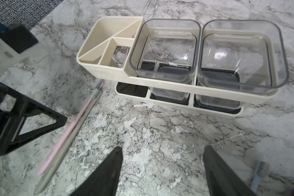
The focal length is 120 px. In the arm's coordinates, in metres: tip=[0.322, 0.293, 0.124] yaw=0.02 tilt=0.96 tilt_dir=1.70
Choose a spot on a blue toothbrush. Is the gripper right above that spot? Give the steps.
Blue toothbrush: at (259, 174)
Where the gripper would land: (174, 154)
Gap right in the image: about 0.113 m
Gap up in the image: about -0.022 m
Image right, in the arm's axes = (cos(yaw), sin(yaw)) = (cos(0.02), sin(0.02)) = (1.000, 0.020)
Image up, in the arm's axes = (-sin(yaw), cos(yaw)) = (-0.020, 1.000)
Move = gap right * image right + gap up * image up = 0.113 * (1.000, 0.020) + (-0.022) * (-0.020, 1.000) = (0.113, -0.020) m
Target = tip + move = (0.322, 0.293) + (0.113, -0.020) = (0.435, 0.273) m
Length of the move = sqrt(0.113^2 + (-0.020)^2) = 0.115 m
Lined up (within 0.02 m)? 0.115 >= 0.02, so no
